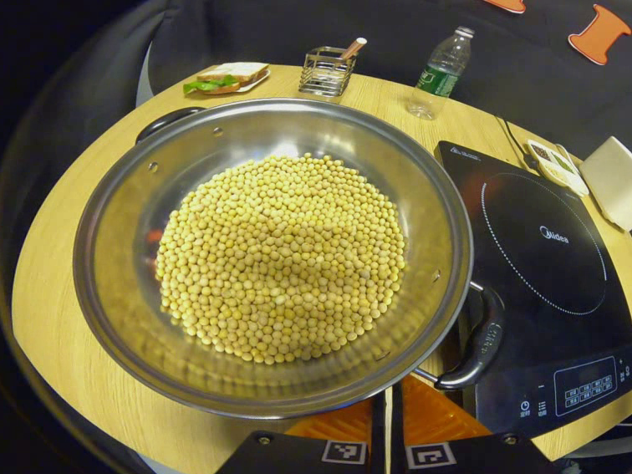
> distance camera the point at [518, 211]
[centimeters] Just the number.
21.7
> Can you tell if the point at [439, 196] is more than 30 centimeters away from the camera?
nope
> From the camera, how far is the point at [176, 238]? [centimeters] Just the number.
18.0
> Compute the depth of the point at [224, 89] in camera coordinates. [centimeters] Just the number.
36.7
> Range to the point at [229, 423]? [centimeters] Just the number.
13.2
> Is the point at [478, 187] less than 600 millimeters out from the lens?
yep
